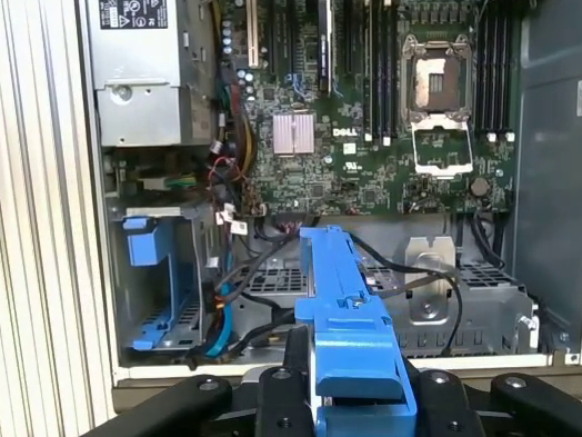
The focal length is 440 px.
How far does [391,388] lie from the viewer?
3.91 inches

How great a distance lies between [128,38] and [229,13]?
164 millimetres

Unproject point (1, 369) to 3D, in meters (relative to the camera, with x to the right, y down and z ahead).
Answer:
(-0.374, 0.196, 0.575)

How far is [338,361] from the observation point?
0.339ft

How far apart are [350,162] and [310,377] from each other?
40.3 cm

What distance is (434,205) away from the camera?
19.91 inches

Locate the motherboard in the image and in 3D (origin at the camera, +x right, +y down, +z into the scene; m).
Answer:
(369, 95), at (0.086, -0.136, 0.480)

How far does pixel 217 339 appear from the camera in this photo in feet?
1.242

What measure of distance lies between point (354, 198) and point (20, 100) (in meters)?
0.413

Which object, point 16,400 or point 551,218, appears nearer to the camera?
point 551,218

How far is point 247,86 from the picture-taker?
0.481 metres

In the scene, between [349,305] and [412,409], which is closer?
[412,409]

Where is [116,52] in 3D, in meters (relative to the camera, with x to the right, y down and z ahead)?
(-0.134, -0.126, 0.336)

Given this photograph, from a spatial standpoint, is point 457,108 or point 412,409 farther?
point 457,108

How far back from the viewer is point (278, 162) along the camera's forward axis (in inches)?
19.60

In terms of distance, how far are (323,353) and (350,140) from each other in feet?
1.338

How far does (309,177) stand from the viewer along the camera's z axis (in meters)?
0.500

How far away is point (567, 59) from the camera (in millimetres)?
389
